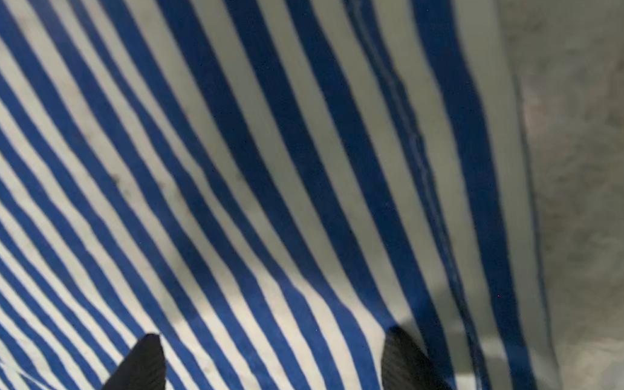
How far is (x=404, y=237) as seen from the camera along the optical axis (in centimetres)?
8.6

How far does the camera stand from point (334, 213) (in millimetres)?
86

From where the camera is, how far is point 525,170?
7.3 cm

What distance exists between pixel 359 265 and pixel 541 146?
0.041 m

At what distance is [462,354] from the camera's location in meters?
0.101

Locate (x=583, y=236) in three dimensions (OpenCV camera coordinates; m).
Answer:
(0.047, 0.006, 0.080)

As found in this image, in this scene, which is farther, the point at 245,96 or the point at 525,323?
the point at 525,323

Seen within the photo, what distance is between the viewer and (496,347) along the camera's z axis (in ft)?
0.324

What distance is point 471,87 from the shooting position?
2.58 inches

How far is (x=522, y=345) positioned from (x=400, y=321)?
0.025m

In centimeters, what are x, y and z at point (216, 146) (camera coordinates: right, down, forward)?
(-1.9, -0.9, 7.9)

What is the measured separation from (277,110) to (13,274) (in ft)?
0.296

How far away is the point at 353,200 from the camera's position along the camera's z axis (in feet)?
0.273

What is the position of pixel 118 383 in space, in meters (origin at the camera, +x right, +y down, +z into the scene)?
(-0.036, 0.032, 0.078)

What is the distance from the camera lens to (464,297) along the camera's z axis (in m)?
0.092

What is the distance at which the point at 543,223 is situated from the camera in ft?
0.259

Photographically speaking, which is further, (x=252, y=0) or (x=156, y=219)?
(x=156, y=219)

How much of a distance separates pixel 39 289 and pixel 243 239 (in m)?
0.065

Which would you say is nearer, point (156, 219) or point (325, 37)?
point (325, 37)

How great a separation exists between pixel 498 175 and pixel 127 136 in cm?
7.0

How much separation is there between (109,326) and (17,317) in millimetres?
29
